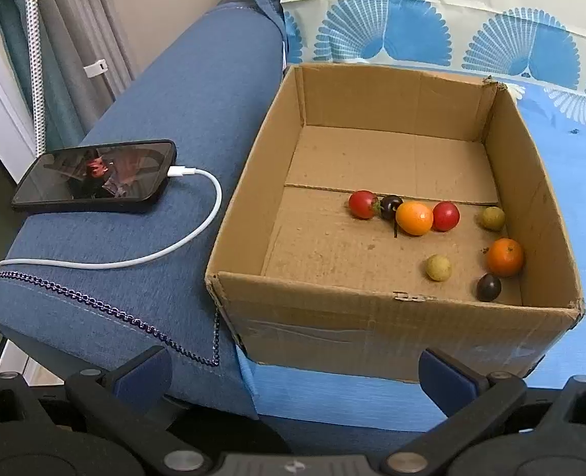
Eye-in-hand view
(1) Tell me the distance from the camera to the spot at pixel (346, 270). I need it in mm. Just the number.
Solution: 380
(2) Tell me the distance from the camera to the spot at pixel (565, 112). I need it in mm. Just the number.
Solution: 556
(3) Tell me the distance from the camera to the spot at pixel (180, 239). I need it in mm. Just the number.
Solution: 284
(4) Tell me the distance from the camera to the spot at pixel (80, 249). I need it in mm. Just the number.
Solution: 260
(5) Tell me the distance from the camera to the spot at pixel (162, 300). I need it in mm. Just the number.
Solution: 267
(6) Tell me the distance from the camera to the spot at pixel (503, 120). I need it in mm. Just the number.
Solution: 415
